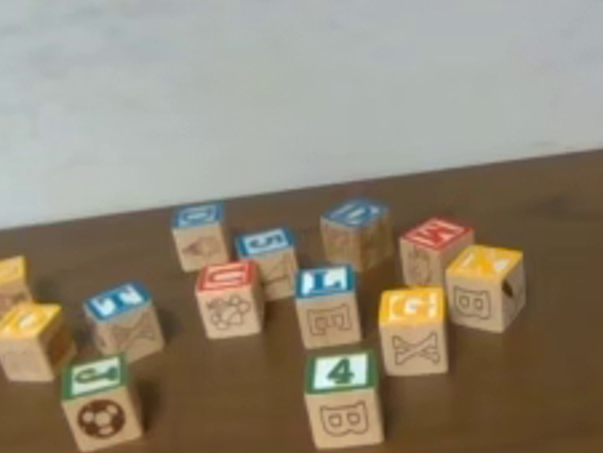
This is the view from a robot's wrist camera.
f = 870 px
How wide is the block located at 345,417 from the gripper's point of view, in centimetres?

2.9 centimetres

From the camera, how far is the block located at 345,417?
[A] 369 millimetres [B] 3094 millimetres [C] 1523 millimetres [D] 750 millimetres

A

